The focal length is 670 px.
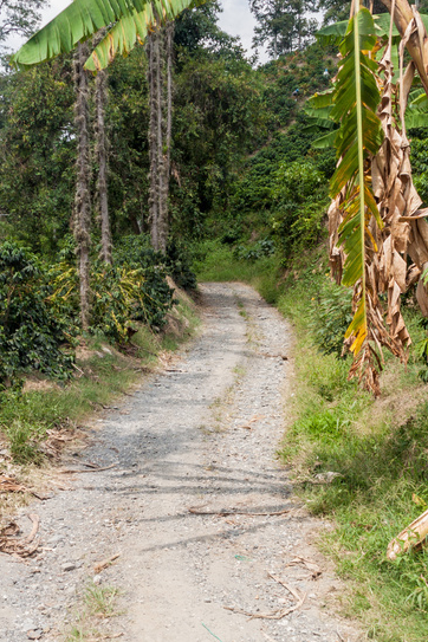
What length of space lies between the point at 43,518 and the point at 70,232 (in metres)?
15.3

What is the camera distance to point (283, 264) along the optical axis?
83.2 ft

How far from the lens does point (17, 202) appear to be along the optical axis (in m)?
21.7

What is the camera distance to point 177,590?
4.94m

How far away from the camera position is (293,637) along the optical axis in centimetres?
443

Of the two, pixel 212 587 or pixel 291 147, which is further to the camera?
pixel 291 147

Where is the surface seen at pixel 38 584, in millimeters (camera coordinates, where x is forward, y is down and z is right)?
(5171, 2043, -1365)

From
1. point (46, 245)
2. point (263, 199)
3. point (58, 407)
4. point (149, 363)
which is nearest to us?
point (58, 407)

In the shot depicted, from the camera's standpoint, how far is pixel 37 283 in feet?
35.8

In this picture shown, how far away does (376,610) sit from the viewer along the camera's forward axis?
14.8 ft

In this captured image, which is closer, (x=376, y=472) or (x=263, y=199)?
(x=376, y=472)

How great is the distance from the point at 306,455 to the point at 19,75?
18.1m

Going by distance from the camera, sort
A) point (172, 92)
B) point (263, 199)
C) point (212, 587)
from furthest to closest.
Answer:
1. point (263, 199)
2. point (172, 92)
3. point (212, 587)

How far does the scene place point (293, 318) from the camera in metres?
19.0

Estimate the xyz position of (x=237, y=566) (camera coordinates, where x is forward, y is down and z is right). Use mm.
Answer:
(5383, 1966, 180)

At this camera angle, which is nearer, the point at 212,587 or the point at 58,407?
the point at 212,587

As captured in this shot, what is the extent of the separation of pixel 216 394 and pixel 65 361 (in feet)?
8.34

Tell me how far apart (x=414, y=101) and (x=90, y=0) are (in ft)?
10.7

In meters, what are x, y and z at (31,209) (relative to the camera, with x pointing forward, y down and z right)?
(20.74, -3.49, -5.74)

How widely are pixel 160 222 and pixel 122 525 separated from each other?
47.1 feet

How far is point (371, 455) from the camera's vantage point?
6.60m

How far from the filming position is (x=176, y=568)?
5.29 m

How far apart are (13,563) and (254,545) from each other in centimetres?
202
